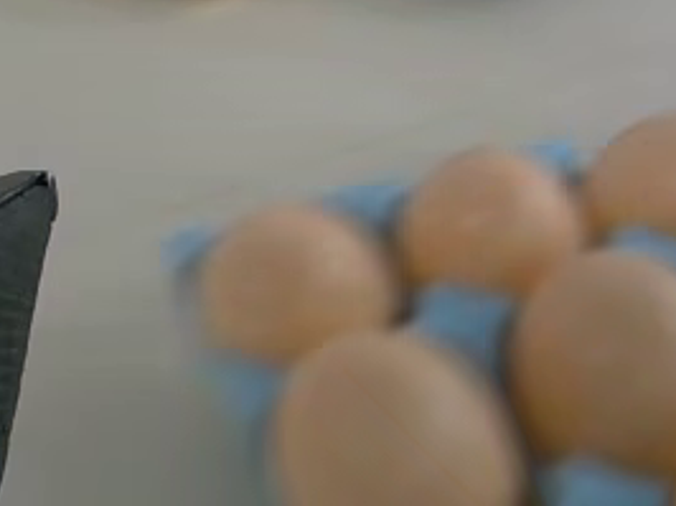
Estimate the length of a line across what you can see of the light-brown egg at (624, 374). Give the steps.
Actual span ≈ 3.7 cm
Opposite edges: (611, 460), (642, 257)
Apparent span = √((642 − 611)² + (460 − 257)²) = 205 px
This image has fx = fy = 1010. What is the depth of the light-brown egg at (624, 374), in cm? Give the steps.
Depth = focal length × actual span ÷ apparent span = 1010 × 3.7 ÷ 205 = 18.2 cm
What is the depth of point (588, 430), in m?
0.167
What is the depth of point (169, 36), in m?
0.365
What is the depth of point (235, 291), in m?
0.184
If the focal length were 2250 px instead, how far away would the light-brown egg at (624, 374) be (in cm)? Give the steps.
Depth = focal length × actual span ÷ apparent span = 2250 × 3.7 ÷ 205 = 40.6 cm
